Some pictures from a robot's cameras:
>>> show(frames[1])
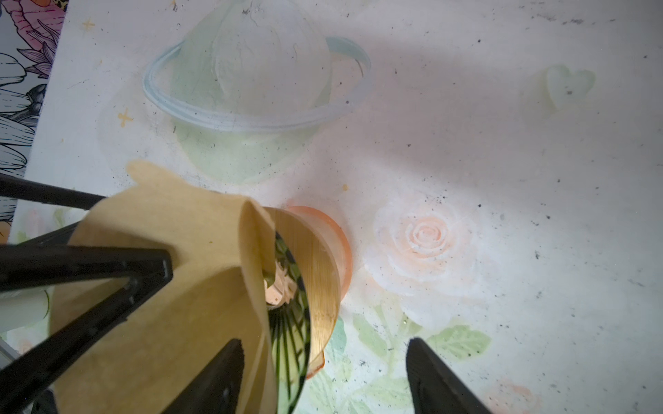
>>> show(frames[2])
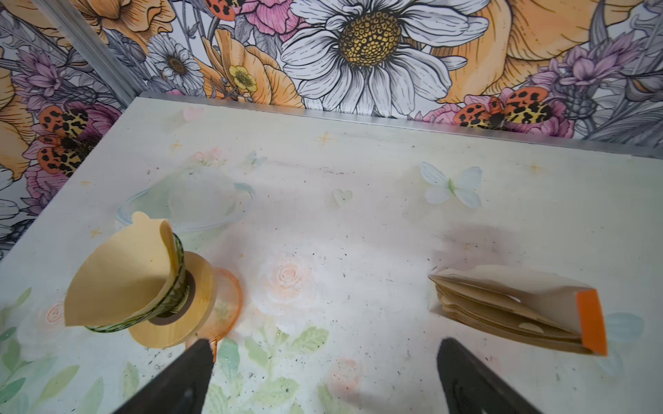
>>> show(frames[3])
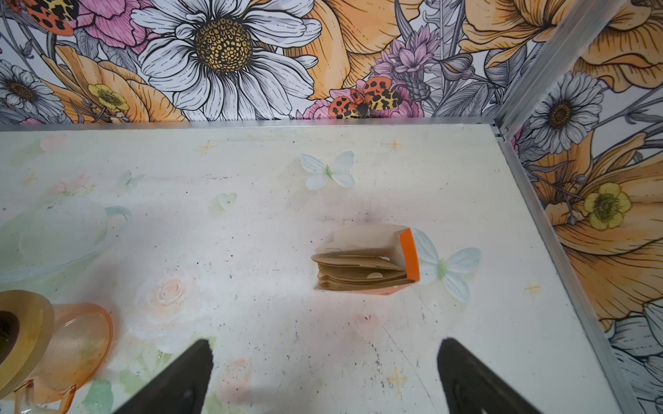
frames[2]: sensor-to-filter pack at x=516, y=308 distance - 9.8 in
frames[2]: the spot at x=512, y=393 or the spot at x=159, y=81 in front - the spot at x=512, y=393
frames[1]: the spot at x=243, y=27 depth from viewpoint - 10.2 in
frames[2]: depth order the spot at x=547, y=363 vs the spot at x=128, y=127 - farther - the spot at x=128, y=127
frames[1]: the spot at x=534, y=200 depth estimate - 7.7 in
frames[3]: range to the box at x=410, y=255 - 9.5 in
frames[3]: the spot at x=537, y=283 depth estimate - 13.3 in
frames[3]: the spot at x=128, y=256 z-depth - 14.4 in
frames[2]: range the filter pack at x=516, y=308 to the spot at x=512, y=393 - 9.7 in
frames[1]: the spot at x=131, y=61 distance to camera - 11.6 in
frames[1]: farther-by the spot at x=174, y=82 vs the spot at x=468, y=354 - 2.8 in
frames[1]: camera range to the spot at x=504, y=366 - 7.9 in
